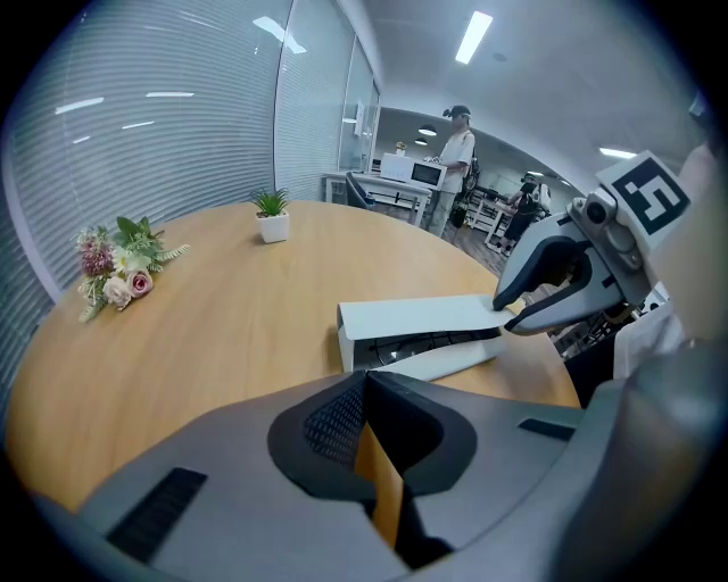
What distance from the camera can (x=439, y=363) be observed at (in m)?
0.131

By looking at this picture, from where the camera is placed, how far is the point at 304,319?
160mm

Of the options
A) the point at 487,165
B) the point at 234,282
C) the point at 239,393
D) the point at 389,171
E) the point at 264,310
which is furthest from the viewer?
the point at 487,165

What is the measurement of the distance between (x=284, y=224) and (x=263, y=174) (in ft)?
2.794

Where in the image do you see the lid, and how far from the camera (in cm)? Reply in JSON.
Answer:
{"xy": [428, 314], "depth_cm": 13.1}

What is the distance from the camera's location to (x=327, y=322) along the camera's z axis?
0.162 meters

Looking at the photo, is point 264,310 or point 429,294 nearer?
point 264,310

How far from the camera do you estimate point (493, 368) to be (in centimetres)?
13.9

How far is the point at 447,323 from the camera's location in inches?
4.85

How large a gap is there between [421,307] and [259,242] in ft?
0.932

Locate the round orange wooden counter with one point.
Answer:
(205, 340)

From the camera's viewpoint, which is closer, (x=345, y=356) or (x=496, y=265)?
(x=345, y=356)

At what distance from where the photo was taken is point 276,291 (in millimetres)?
184

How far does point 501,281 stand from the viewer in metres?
0.131

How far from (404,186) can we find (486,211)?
141.52 inches

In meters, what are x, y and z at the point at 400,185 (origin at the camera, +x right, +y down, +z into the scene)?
(0.326, -0.937, 1.381)

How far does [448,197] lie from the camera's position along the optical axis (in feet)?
5.253

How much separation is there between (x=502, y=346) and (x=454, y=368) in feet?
0.224

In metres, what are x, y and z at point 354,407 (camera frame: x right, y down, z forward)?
(-0.006, 0.066, 0.085)
